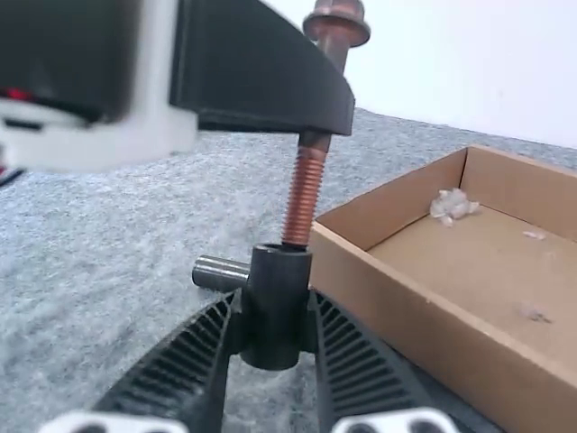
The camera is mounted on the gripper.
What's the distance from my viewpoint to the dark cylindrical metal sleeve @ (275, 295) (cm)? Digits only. 11.1
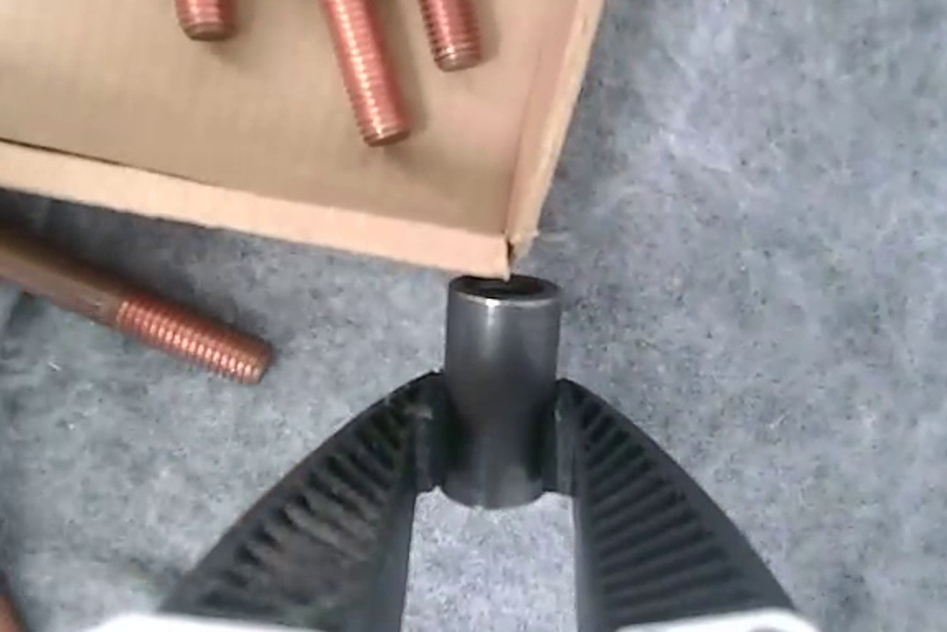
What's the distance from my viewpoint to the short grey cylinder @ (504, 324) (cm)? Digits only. 11.4
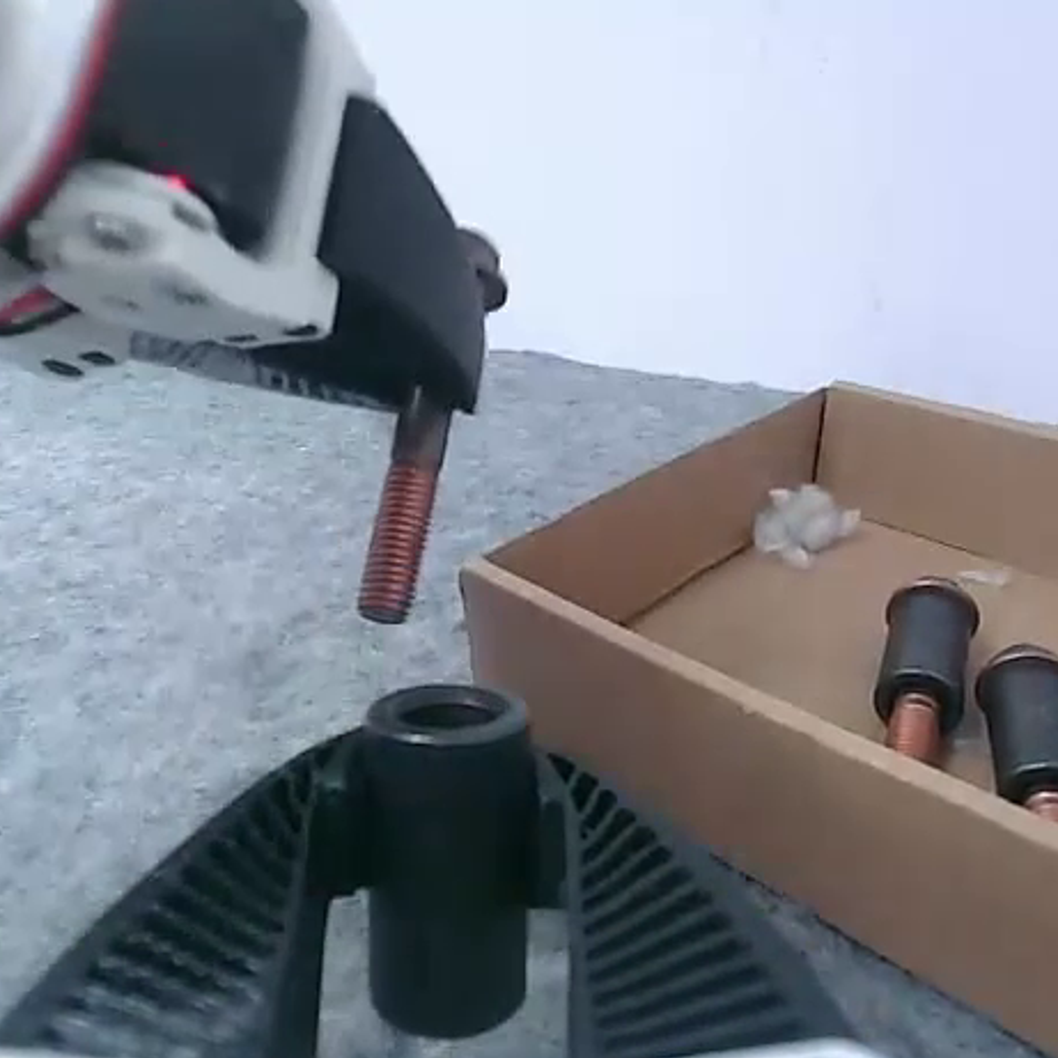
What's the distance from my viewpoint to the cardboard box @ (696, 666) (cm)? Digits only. 18.0
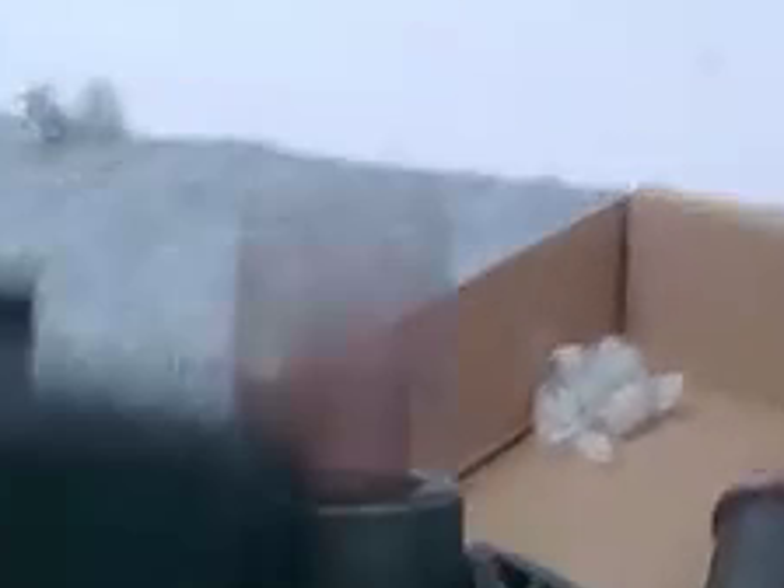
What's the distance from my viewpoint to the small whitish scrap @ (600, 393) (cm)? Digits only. 29.8
